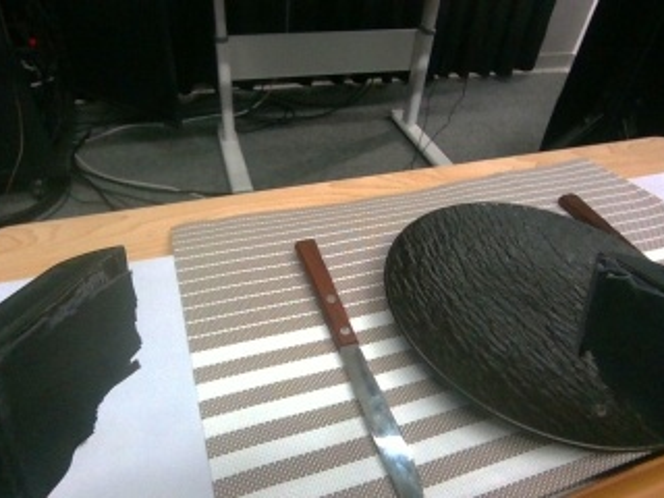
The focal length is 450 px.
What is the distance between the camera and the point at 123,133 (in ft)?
5.839

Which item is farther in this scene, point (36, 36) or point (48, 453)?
point (36, 36)

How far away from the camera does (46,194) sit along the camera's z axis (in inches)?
53.95

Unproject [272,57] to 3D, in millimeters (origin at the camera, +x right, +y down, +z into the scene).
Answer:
(-216, -697, 1624)

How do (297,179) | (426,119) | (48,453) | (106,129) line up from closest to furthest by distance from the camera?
(48,453) → (297,179) → (106,129) → (426,119)

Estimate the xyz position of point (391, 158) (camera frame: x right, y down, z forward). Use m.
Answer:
(0.229, -0.353, 1.775)

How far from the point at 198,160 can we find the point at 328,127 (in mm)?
590

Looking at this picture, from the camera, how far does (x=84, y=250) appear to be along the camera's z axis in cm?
36.6

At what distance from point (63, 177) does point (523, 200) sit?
147.2 centimetres

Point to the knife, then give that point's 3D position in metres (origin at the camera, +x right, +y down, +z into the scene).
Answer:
(345, 343), at (0.008, 0.058, 0.280)

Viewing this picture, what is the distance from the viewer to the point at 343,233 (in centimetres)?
37.6

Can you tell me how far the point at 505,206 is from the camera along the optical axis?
1.240 ft

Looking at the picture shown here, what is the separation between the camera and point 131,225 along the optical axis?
39.6 centimetres

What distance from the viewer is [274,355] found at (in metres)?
0.278

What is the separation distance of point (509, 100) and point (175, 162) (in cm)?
164.1

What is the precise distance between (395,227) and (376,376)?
150mm

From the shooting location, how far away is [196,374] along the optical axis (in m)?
0.264

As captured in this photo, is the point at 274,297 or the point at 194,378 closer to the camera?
the point at 194,378
